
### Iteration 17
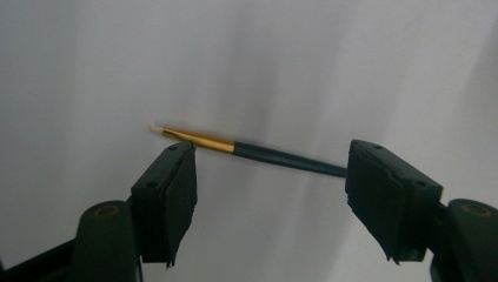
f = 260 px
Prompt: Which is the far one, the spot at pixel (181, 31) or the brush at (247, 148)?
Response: brush at (247, 148)

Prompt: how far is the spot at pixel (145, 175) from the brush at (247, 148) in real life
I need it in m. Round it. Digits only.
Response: 0.08

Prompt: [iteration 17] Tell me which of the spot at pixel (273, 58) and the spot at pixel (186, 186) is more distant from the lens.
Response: spot at pixel (273, 58)


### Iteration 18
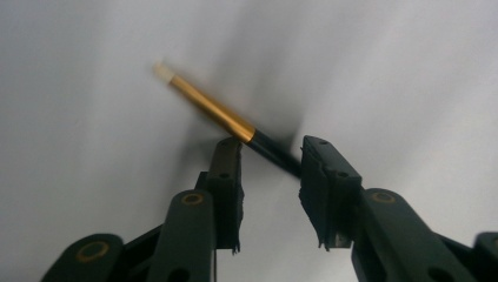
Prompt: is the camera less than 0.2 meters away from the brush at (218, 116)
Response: yes


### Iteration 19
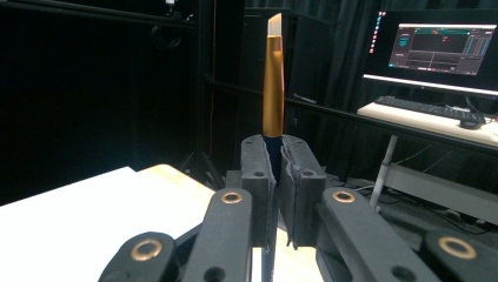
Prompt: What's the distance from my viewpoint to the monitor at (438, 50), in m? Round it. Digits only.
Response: 1.20

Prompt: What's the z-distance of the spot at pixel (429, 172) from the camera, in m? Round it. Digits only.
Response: 1.59

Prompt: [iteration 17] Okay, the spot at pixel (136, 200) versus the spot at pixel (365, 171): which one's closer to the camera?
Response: spot at pixel (136, 200)

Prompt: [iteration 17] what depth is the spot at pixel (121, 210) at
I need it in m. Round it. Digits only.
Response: 0.06


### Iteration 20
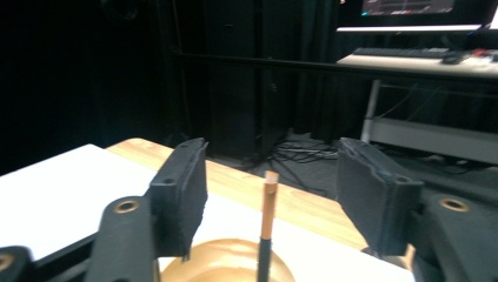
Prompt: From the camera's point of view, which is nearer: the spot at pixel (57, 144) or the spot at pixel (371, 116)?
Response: spot at pixel (57, 144)

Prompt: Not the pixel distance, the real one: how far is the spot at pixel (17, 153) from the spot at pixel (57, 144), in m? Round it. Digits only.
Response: 0.14

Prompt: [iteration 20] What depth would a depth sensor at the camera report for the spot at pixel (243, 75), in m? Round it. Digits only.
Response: 1.42


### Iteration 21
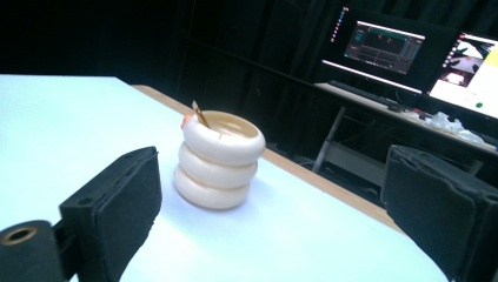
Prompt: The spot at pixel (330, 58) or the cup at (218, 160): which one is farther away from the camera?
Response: spot at pixel (330, 58)

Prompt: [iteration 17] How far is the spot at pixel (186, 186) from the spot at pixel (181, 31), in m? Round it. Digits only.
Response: 0.08

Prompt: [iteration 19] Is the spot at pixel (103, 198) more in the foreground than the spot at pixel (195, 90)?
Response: yes

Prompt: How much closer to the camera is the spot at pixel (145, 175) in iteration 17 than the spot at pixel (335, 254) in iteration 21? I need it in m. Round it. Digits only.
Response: 0.24

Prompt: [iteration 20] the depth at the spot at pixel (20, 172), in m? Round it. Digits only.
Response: 0.42

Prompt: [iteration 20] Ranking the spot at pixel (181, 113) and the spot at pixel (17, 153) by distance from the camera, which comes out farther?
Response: spot at pixel (181, 113)

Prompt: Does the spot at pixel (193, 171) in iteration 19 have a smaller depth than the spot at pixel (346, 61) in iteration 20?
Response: no

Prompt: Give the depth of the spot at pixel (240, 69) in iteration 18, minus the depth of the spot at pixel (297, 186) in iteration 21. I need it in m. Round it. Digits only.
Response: -0.34

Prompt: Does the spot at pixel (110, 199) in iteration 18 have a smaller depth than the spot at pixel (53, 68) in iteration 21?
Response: yes

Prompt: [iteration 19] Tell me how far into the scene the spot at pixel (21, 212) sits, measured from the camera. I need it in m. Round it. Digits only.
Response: 0.44

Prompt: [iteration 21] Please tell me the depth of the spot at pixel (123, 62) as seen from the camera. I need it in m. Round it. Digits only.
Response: 1.46

